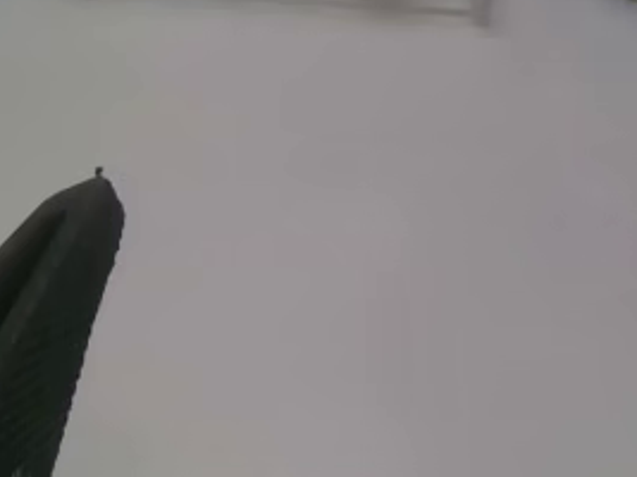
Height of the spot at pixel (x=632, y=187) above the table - 0.000 m
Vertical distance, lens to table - 0.221 m
